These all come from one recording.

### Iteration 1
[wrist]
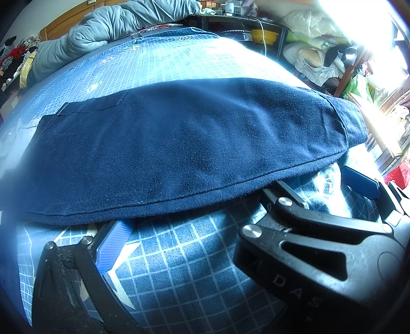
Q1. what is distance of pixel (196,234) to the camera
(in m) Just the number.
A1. 0.10

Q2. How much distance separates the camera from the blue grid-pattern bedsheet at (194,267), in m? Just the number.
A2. 0.09

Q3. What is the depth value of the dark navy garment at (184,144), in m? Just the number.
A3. 0.12


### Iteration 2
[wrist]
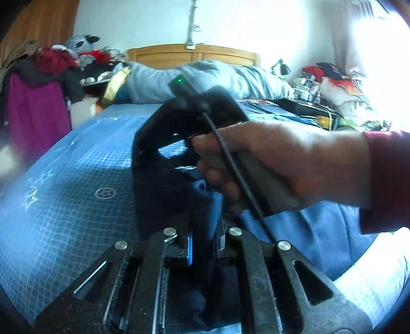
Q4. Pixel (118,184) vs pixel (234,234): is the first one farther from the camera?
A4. Yep.


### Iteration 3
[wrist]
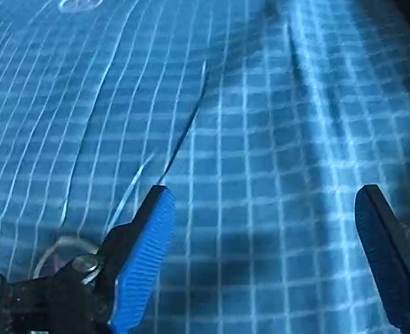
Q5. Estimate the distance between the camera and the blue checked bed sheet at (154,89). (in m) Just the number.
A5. 0.22

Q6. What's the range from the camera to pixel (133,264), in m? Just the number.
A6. 0.09

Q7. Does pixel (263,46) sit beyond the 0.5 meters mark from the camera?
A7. Nope.


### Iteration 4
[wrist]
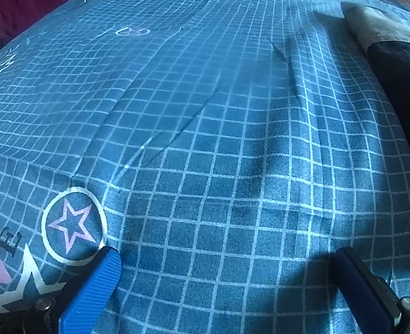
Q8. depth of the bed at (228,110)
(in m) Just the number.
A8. 0.16


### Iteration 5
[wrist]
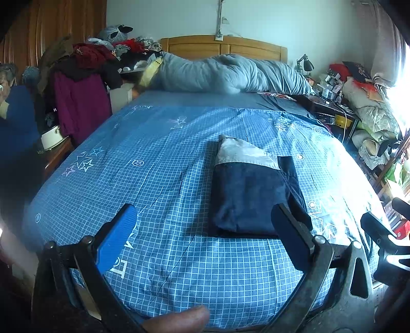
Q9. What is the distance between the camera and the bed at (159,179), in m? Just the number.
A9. 0.46

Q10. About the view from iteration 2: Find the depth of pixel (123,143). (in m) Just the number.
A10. 0.46

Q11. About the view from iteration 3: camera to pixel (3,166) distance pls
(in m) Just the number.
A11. 0.20

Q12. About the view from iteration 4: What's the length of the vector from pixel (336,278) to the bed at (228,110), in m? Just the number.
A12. 0.12

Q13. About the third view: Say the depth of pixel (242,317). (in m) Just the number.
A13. 0.15

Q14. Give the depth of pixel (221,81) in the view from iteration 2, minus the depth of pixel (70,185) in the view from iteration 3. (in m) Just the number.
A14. 0.80

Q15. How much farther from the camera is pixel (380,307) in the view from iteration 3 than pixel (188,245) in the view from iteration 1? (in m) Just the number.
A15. 0.04

